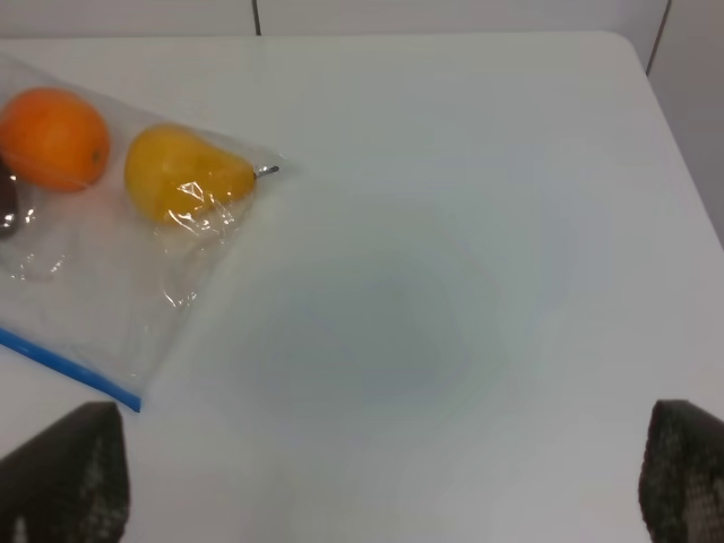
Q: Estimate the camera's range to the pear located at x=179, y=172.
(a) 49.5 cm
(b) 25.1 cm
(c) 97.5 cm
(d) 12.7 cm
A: a
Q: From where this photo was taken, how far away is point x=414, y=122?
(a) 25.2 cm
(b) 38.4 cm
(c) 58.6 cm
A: c
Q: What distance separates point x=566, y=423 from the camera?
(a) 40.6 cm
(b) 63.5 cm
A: a
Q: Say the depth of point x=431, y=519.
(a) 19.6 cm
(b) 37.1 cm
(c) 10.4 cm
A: b
